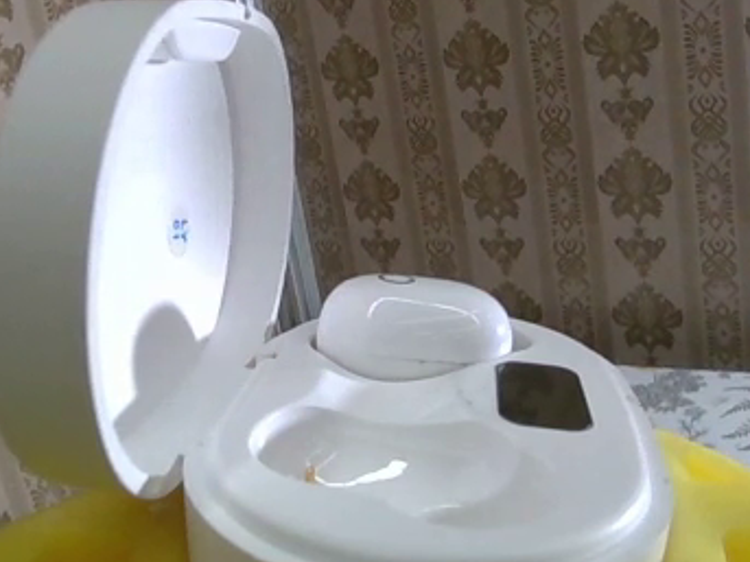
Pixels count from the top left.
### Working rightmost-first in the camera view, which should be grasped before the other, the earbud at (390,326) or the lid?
the earbud

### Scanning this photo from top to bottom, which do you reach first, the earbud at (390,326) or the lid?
the lid

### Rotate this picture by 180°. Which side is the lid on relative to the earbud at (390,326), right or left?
right

